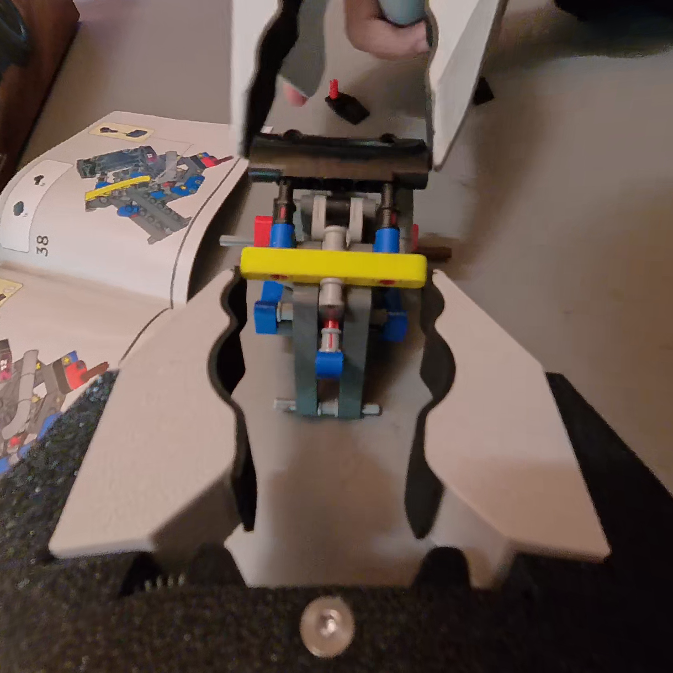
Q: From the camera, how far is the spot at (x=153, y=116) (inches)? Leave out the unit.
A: 10.5
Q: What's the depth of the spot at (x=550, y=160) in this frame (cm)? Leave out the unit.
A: 22.4
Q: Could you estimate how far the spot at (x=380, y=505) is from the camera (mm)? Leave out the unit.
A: 156
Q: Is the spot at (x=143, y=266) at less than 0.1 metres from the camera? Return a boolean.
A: False
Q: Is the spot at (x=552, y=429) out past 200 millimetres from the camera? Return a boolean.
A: False
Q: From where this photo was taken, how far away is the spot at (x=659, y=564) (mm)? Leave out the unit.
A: 62
